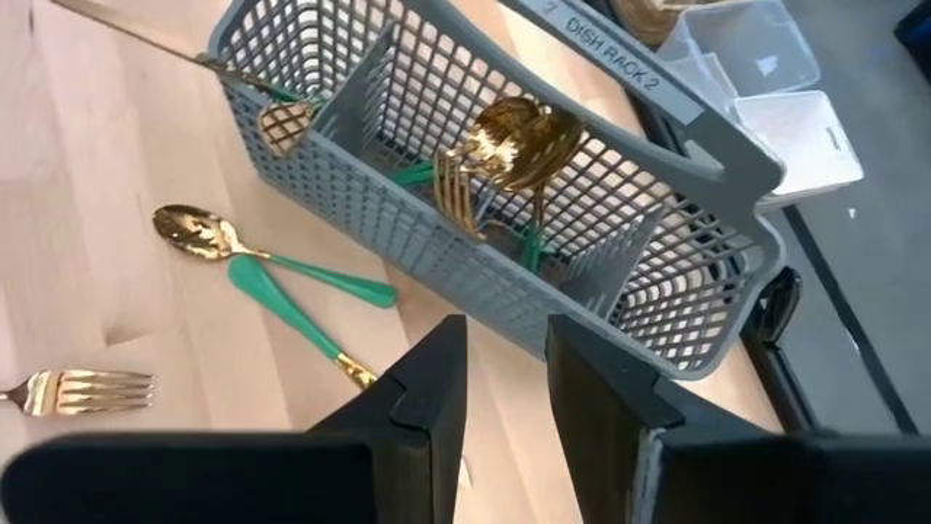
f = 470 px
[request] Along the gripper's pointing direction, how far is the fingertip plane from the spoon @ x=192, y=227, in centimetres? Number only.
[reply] 21.6
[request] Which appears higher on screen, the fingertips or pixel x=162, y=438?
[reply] The fingertips
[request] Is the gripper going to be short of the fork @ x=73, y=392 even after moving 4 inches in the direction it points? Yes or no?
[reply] Yes
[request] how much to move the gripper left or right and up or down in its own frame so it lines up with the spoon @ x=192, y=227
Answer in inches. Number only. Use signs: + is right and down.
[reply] [-7.9, 1.5]
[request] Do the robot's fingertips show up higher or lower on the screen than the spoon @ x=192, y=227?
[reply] Lower
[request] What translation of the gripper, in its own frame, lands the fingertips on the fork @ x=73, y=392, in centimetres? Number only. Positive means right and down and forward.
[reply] [-25.6, 12.4, 14.7]
